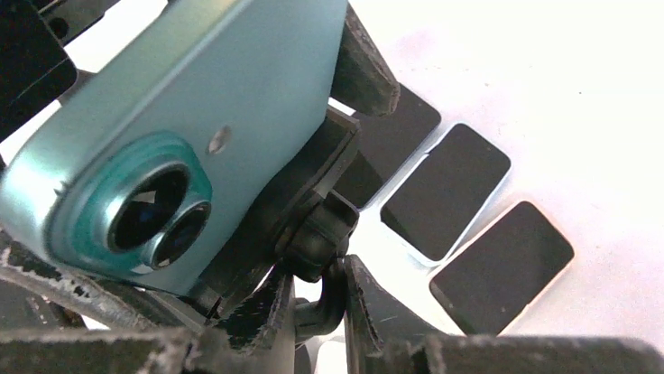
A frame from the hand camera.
the phone at (495, 275) camera range: 34 centimetres
the phone at (495, 275) real width: 7 centimetres
